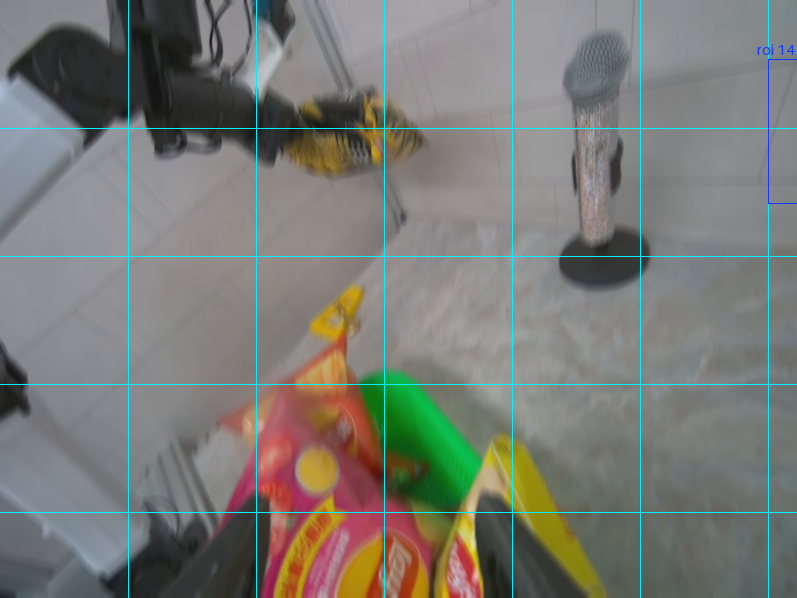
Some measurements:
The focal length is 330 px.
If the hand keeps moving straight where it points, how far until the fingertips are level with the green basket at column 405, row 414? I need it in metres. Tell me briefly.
Around 0.27 meters to go.
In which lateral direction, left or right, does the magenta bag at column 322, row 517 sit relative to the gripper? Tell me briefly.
Hmm, left.
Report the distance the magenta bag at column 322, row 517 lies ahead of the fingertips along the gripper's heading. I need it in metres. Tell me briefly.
Estimated 0.12 meters.
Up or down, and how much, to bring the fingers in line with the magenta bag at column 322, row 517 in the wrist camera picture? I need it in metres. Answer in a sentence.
You need 0.18 meters down.
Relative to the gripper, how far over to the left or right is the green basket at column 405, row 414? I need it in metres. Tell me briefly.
From here, 0.04 meters right.
